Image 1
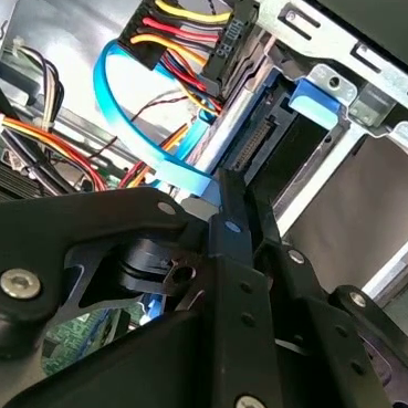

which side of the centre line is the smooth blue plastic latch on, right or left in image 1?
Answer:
Right.
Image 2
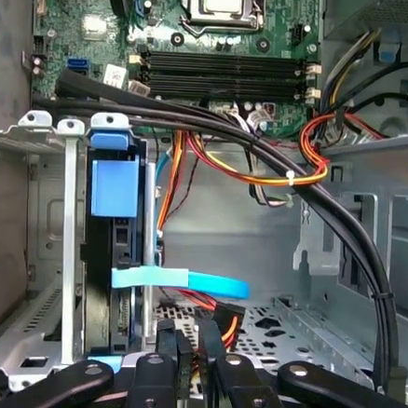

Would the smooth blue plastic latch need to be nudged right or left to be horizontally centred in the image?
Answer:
Right.
